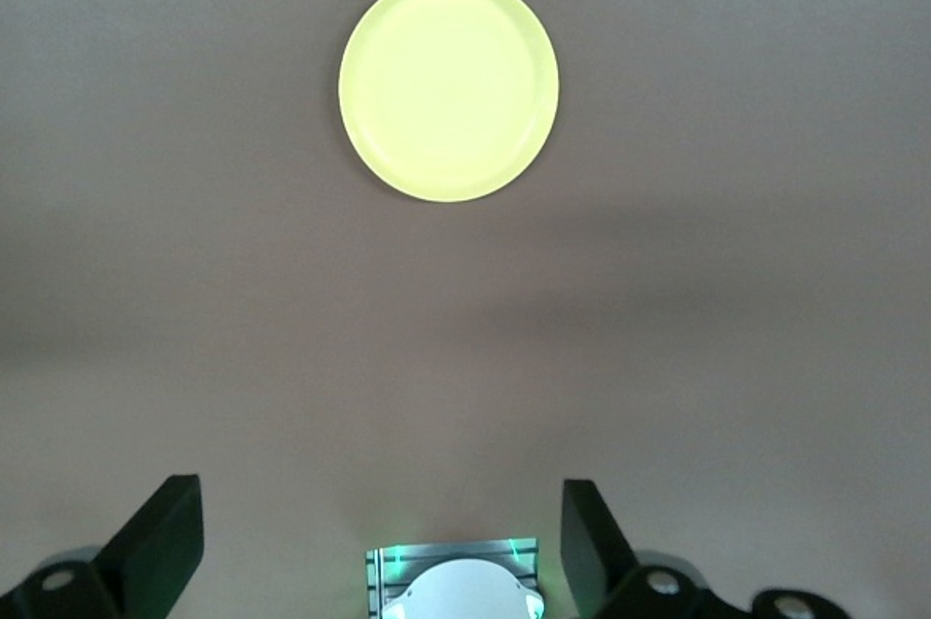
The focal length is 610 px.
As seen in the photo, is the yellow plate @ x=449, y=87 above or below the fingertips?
above
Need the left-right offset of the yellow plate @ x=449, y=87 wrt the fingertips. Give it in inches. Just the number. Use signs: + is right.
+1.3
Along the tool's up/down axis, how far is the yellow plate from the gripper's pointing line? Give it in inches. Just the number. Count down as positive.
-6.9
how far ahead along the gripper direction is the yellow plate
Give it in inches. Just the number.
15.0
